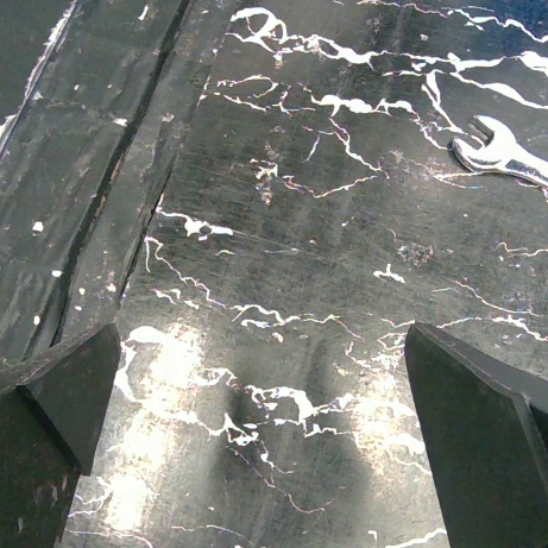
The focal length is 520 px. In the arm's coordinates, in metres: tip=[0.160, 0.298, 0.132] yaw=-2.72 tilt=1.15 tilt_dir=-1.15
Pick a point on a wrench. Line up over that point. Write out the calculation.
Wrench: at (502, 156)
Where the gripper would land: (261, 369)
Gap right in the image ≈ 0.135 m
Gap up in the image ≈ 0.114 m
Image right, in the arm's axes = (cos(yaw), sin(yaw)) = (cos(-2.72), sin(-2.72)) = (-0.912, -0.409)
Image up, in the arm's axes = (-sin(yaw), cos(yaw)) = (0.409, -0.912)
Move = gap right × image right + gap up × image up = 0.135 × (-0.912, -0.409) + 0.114 × (0.409, -0.912) = (-0.076, -0.159) m
Target = tip + move = (0.160, 0.298) + (-0.076, -0.159) = (0.084, 0.139) m
Distance to move = √((-0.076)² + (-0.159)²) = 0.176 m
Lined up before the move (within 0.02 m)? 0.176 ≥ 0.02, so no
